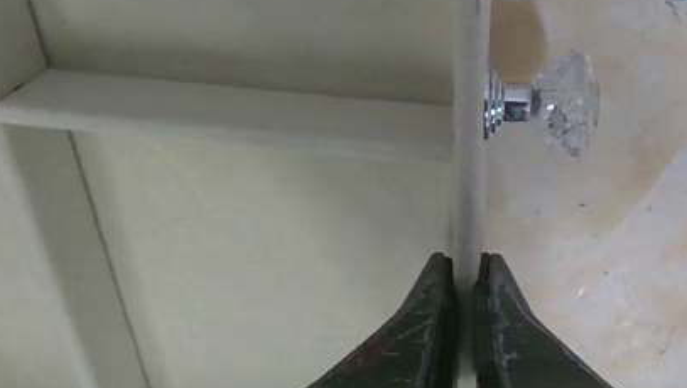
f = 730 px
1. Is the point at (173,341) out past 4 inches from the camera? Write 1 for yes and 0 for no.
1
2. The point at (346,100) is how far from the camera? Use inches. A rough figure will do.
6 inches
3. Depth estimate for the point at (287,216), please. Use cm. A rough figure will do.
16 centimetres
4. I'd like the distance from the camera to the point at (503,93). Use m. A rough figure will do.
0.14 metres
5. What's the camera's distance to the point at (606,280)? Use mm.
165 millimetres
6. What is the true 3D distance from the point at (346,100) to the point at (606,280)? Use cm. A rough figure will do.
8 centimetres
